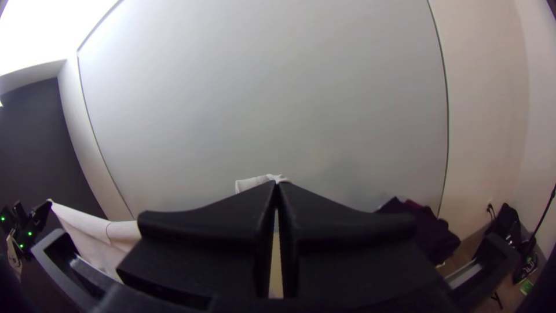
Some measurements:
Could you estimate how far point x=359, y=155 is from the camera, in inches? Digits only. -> 27.4
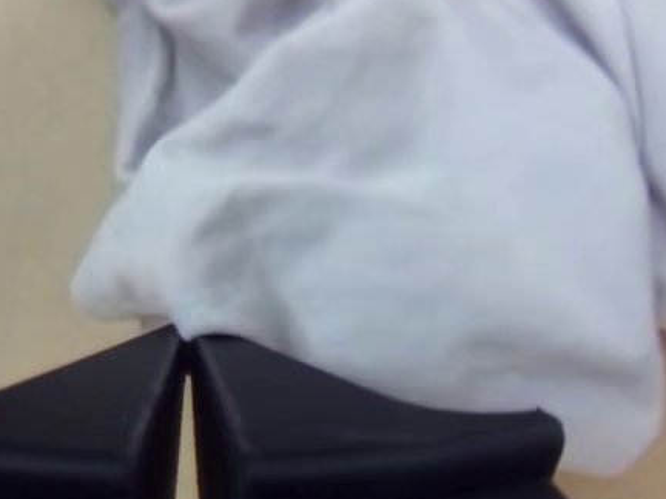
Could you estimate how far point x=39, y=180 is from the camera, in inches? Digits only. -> 8.0
